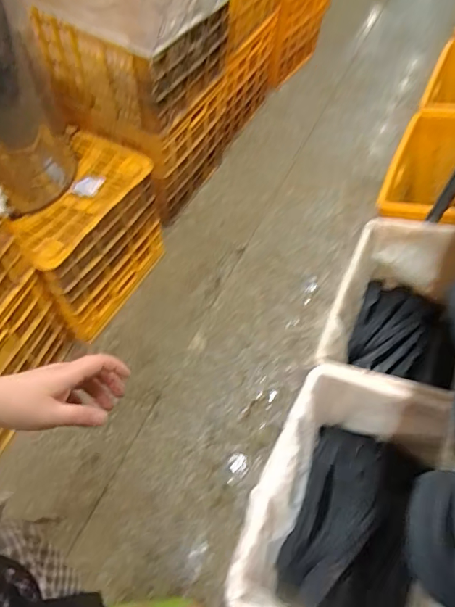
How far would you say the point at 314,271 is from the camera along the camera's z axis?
64.25 inches

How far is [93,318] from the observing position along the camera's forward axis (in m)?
1.449

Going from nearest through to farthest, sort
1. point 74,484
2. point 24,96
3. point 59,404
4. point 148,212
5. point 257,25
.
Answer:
point 59,404 → point 24,96 → point 74,484 → point 148,212 → point 257,25

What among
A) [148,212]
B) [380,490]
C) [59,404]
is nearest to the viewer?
[59,404]

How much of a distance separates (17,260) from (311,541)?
2.890 ft

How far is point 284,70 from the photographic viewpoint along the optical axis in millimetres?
2093

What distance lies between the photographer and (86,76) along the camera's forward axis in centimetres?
130.3

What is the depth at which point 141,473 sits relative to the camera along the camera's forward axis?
48.76 inches

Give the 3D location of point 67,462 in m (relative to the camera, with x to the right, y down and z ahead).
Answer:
(-0.449, 0.446, 1.237)

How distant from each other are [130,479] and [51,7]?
1286 millimetres

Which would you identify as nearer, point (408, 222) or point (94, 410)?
point (94, 410)

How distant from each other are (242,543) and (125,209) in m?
0.925

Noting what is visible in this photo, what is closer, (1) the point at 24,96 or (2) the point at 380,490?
(2) the point at 380,490

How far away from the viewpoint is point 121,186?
1.244 m

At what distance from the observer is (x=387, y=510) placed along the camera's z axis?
879 mm

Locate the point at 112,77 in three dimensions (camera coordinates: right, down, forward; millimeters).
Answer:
(-329, -648, 1278)

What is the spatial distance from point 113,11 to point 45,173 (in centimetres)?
44.6

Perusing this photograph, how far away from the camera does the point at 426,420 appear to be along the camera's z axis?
0.838m

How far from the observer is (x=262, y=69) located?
6.268 ft

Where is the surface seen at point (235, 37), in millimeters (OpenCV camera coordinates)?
(30, -1042, 1750)

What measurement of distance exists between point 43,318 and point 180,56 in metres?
0.858

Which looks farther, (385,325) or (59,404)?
(385,325)

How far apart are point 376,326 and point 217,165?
98.2cm
